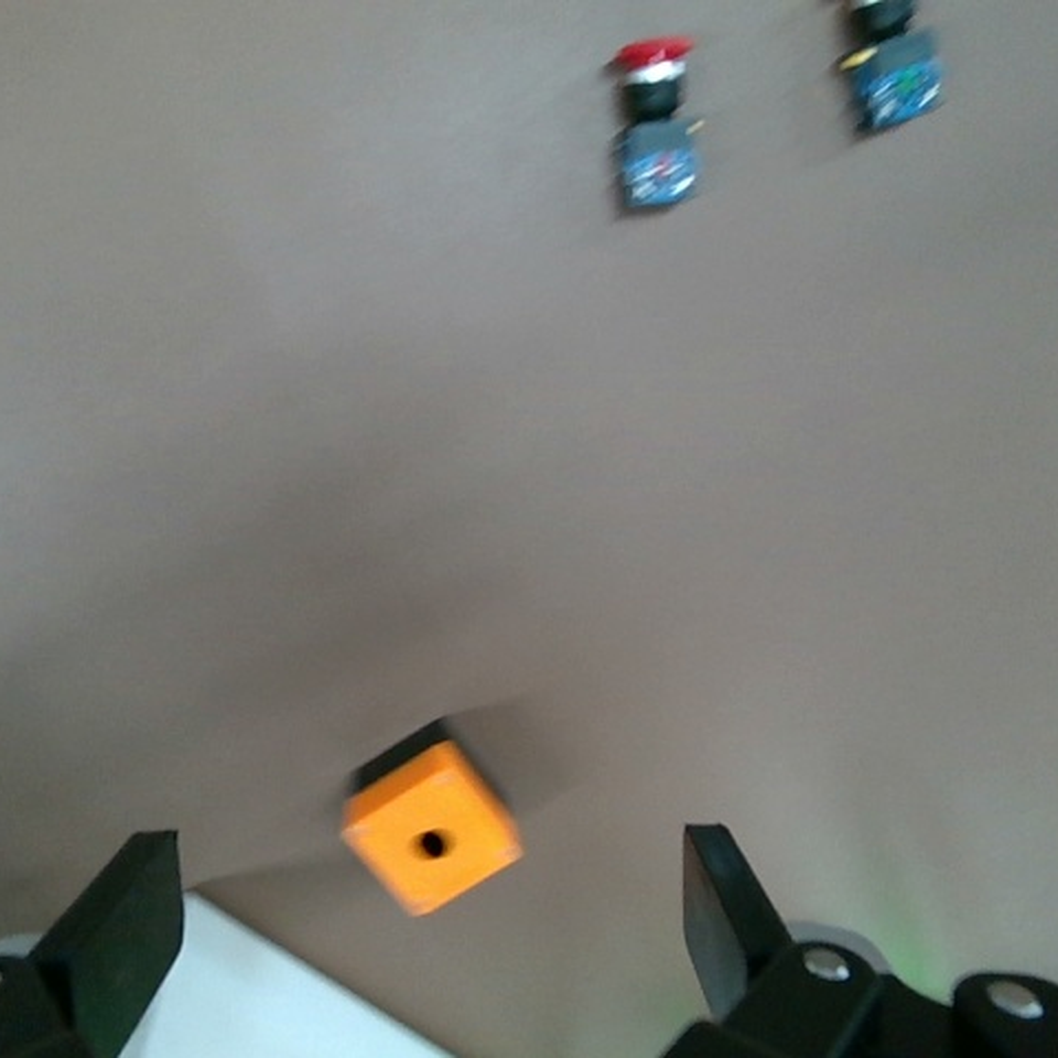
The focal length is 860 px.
The orange box seen at (x=430, y=827) is approximately 8.6 centimetres in width.
The distance between the lens and the orange box seen at (x=430, y=827) is 50.0 centimetres.
